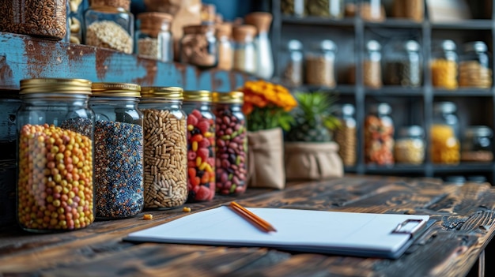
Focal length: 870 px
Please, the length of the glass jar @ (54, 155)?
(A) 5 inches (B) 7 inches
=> B
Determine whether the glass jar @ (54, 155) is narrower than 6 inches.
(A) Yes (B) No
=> A
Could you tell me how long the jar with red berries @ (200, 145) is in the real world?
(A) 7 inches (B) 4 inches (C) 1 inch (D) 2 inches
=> A
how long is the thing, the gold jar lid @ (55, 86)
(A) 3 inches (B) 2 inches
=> A
